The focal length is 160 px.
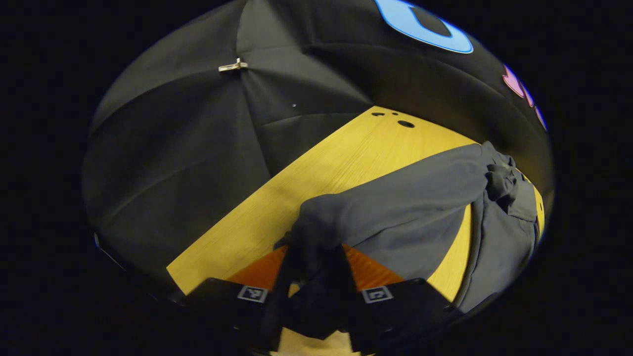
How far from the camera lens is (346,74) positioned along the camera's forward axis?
1.313 ft

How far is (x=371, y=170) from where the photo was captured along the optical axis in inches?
9.16

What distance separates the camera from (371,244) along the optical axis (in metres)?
0.144

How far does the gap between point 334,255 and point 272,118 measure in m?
0.486

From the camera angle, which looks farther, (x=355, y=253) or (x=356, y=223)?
(x=356, y=223)

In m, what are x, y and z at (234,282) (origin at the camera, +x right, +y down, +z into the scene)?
(-0.049, 0.068, 0.067)

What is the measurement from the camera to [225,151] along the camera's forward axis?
44.0cm

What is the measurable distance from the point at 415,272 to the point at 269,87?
1.916 ft

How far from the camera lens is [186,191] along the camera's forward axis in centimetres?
38.6

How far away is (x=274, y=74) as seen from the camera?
1.228 feet

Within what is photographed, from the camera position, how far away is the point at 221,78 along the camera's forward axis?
31.1 cm

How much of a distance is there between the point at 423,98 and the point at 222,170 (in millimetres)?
710

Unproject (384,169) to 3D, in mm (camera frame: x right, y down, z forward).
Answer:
(110, -24, 234)

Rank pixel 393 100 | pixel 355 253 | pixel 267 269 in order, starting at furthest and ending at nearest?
pixel 393 100, pixel 355 253, pixel 267 269

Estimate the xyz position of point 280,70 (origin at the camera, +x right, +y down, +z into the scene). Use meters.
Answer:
(-0.112, -0.398, 0.371)

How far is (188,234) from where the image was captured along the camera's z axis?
41.9 cm

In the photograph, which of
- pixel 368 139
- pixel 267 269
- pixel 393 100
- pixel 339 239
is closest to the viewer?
pixel 267 269

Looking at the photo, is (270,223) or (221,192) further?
(221,192)

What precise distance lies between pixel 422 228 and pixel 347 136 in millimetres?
250

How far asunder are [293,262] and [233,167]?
1.512ft

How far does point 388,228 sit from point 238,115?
0.511 meters

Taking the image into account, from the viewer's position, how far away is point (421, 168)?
0.222 m

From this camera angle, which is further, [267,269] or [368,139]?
[368,139]
